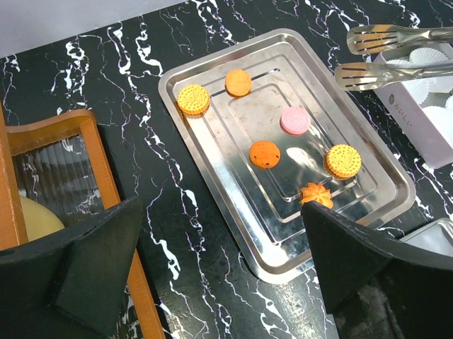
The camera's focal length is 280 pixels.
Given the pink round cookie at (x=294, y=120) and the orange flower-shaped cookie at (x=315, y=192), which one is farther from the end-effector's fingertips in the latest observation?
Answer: The pink round cookie
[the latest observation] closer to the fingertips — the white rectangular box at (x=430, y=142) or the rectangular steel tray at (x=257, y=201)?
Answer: The rectangular steel tray
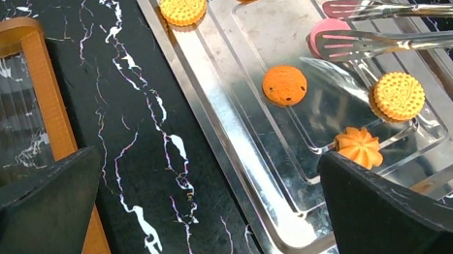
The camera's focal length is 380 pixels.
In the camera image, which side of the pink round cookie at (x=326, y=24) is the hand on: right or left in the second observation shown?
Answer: Left
